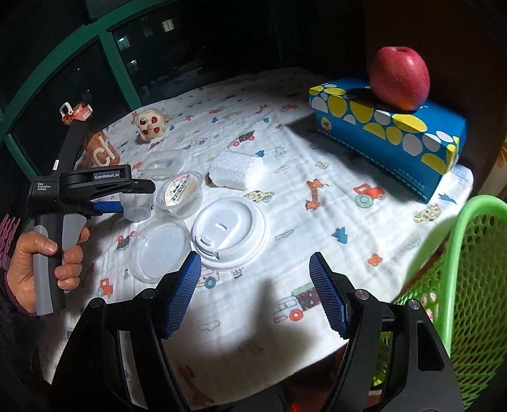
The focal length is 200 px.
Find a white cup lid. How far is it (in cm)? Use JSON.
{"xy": [230, 233], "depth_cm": 20.1}
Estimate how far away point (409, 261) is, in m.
0.136
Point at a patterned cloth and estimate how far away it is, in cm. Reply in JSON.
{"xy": [317, 222], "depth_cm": 20.2}
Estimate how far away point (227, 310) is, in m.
0.161
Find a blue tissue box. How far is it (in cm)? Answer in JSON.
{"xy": [390, 133], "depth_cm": 17.2}
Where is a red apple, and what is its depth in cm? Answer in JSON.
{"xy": [399, 78], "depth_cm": 13.0}
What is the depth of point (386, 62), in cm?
13.2
